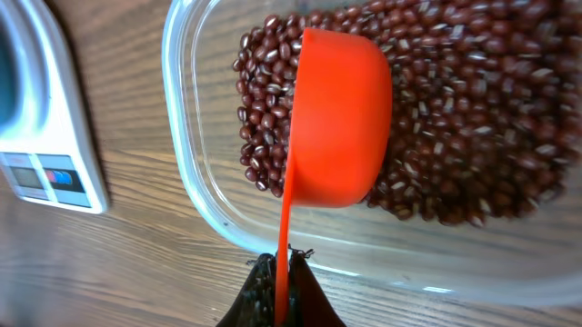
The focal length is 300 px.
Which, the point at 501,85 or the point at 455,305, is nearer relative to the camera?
the point at 501,85

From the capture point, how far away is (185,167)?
0.130m

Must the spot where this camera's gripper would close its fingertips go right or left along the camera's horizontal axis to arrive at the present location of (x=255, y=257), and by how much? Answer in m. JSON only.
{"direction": "left", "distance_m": 0.025}

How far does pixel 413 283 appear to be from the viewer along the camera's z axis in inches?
6.88

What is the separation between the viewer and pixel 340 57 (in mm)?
97

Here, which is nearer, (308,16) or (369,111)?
(369,111)

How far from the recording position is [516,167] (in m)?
0.105

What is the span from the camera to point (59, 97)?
0.248m

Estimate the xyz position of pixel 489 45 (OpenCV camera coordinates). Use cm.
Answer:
(7.6, -4.4, 11.0)

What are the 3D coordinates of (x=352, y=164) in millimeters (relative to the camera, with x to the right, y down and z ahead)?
(21, 1, 97)

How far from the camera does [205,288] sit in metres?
0.261

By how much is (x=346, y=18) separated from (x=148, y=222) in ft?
0.794

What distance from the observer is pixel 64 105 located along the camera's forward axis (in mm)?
249

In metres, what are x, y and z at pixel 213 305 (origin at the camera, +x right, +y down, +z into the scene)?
(-0.067, 0.128, 0.261)

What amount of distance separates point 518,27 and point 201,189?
0.452 ft

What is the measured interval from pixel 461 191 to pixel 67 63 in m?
0.304

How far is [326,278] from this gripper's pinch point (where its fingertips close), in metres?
0.118

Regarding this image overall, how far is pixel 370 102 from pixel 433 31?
54 mm

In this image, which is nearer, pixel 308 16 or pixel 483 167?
pixel 483 167

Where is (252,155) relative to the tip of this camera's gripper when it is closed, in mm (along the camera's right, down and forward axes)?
(-18, -38, 55)

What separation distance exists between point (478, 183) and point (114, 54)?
0.267m

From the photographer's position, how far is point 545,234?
0.458 feet

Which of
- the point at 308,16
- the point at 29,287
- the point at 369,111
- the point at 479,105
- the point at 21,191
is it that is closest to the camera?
the point at 369,111

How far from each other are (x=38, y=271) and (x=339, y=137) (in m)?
0.515

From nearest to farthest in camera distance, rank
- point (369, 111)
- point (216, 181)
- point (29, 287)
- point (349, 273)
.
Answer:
1. point (369, 111)
2. point (349, 273)
3. point (216, 181)
4. point (29, 287)

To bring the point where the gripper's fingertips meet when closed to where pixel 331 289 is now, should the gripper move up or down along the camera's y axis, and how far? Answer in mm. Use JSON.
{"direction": "down", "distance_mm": 52}

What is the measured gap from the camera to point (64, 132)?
0.257 metres
